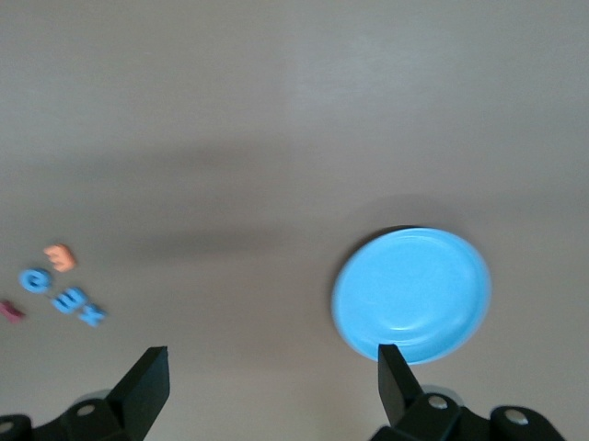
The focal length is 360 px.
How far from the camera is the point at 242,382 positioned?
1.690 feet

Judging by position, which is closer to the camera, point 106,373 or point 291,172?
point 291,172

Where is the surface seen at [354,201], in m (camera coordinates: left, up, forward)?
(-0.072, 0.025, 0.440)

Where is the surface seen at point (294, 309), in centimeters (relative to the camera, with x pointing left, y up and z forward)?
(0.3, -11.8, 48.1)

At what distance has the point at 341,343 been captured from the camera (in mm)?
499

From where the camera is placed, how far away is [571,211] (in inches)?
17.67

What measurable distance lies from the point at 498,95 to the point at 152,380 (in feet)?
1.462

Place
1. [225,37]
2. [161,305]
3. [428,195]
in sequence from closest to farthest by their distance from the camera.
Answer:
[225,37] < [428,195] < [161,305]

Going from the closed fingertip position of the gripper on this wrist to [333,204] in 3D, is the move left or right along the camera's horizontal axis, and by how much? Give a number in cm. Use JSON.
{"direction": "right", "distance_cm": 5.6}

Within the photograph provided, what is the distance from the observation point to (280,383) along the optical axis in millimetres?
517

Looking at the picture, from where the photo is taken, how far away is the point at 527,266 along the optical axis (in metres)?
0.470

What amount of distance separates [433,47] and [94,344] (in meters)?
0.574

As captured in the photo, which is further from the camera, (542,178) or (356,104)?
(542,178)

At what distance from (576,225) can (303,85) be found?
39.1 centimetres

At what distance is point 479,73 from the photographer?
39.8cm

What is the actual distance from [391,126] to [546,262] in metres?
0.282

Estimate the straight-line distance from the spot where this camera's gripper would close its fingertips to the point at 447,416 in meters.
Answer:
0.085

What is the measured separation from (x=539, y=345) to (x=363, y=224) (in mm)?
324

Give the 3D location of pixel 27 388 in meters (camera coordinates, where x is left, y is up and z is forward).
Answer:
(0.389, -0.240, 0.510)

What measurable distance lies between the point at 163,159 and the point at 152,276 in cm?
15.4

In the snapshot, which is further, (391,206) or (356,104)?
(391,206)

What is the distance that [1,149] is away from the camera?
411mm

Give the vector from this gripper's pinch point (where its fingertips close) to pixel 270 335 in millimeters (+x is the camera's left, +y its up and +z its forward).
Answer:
(26, -98, 329)

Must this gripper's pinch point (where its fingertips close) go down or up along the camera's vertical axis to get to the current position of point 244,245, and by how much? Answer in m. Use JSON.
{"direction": "up", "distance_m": 0.030}

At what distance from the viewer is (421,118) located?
41.2 cm

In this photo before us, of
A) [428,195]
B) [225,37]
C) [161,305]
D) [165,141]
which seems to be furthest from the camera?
[161,305]

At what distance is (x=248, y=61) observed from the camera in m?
0.390
